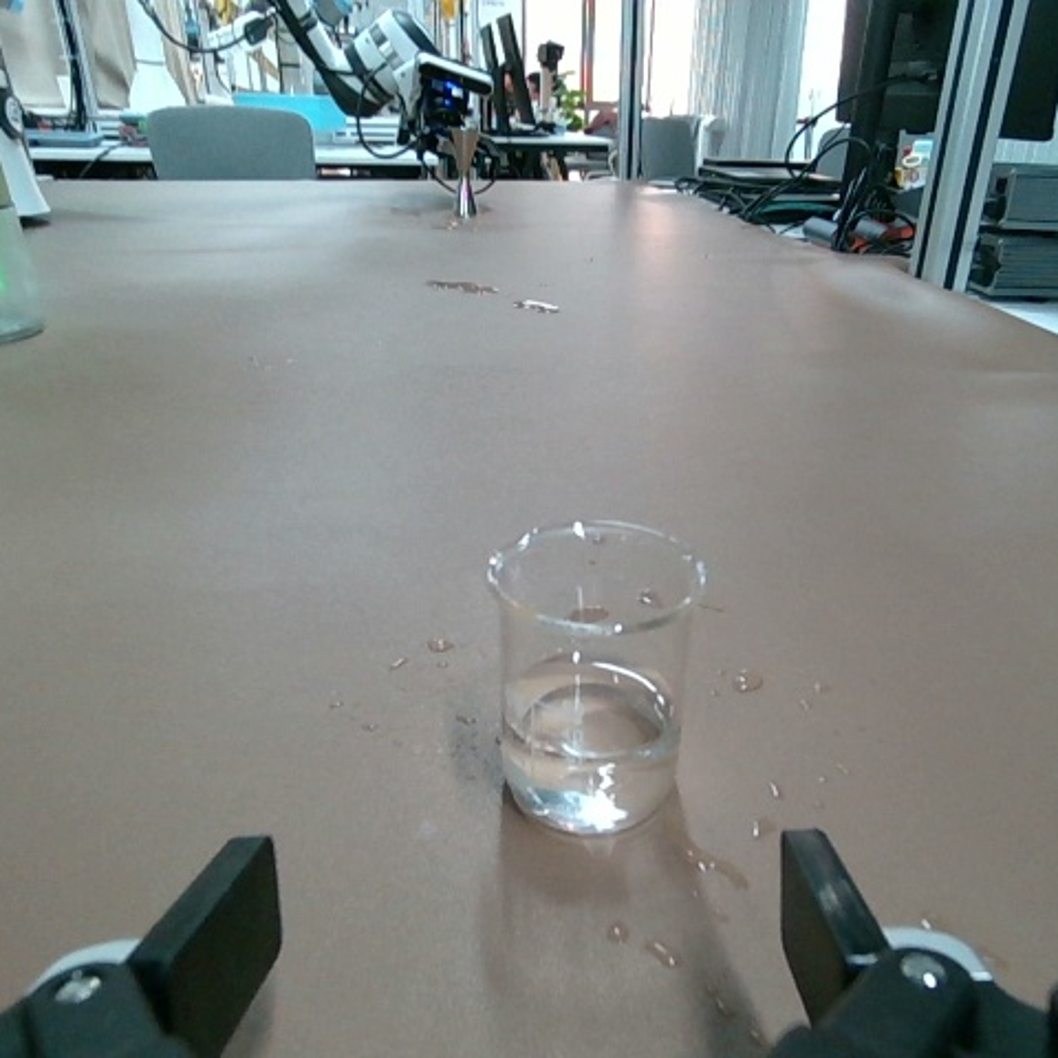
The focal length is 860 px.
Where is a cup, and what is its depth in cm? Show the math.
Location: (596, 596)
Edge pixels: (503, 677), (682, 677)
Size in the image = 682 - 503 = 179 px
Physical size ≈ 4.5 cm
Depth = focal length × physical size / size in the image = 860 × 4.5 / 179 = 21.6 cm
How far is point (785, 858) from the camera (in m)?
0.144
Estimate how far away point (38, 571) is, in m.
0.307
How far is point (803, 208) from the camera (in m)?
1.346
